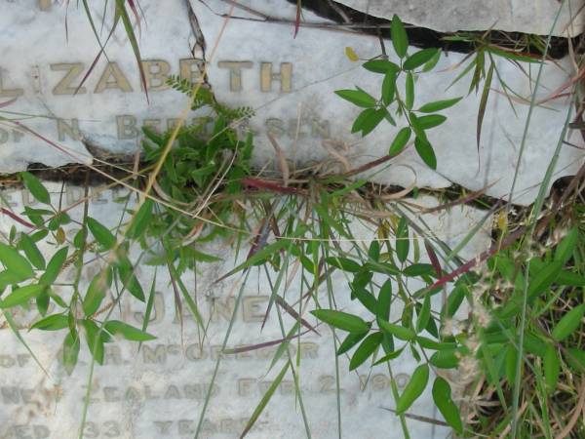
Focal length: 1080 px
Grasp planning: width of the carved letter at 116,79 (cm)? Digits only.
3
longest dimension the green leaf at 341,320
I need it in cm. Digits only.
5
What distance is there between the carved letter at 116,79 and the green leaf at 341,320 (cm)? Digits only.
31
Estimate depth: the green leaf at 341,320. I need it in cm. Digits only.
92
